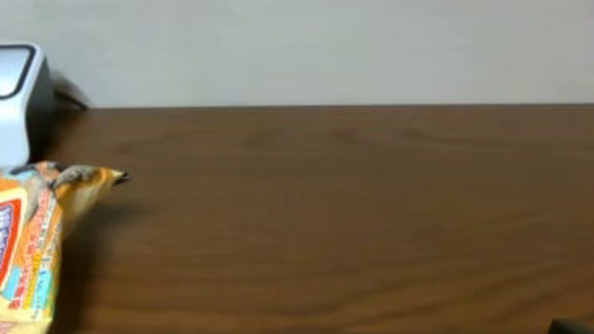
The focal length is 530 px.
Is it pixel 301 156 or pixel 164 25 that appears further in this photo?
pixel 164 25

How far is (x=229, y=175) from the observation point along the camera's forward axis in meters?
0.474

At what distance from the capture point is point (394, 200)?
0.446 m

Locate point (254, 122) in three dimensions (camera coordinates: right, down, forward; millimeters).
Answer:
(-47, -48, 573)

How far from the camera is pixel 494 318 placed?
332mm

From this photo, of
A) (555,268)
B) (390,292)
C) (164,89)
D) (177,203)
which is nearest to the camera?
(390,292)

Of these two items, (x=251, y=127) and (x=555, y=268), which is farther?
(x=251, y=127)

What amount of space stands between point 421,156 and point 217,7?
0.260 meters

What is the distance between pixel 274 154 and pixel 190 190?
3.86 inches

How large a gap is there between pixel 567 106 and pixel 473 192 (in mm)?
253

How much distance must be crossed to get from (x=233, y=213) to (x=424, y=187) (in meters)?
0.169

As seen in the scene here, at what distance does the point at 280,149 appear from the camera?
52.1 cm

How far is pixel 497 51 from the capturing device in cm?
60.0

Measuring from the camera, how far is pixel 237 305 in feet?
1.089

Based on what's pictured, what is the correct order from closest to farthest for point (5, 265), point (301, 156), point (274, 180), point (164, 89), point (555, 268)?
point (5, 265) < point (555, 268) < point (274, 180) < point (301, 156) < point (164, 89)

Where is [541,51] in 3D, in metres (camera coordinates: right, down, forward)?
(0.270, -0.128, 0.604)

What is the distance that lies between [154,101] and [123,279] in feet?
0.974

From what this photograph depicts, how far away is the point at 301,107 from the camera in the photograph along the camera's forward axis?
612 mm

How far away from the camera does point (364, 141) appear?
54.0 cm

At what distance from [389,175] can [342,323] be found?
0.622 feet

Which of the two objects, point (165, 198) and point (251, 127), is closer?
point (165, 198)

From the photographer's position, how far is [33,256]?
298 millimetres

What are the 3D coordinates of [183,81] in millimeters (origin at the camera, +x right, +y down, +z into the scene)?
(-129, -96, 591)
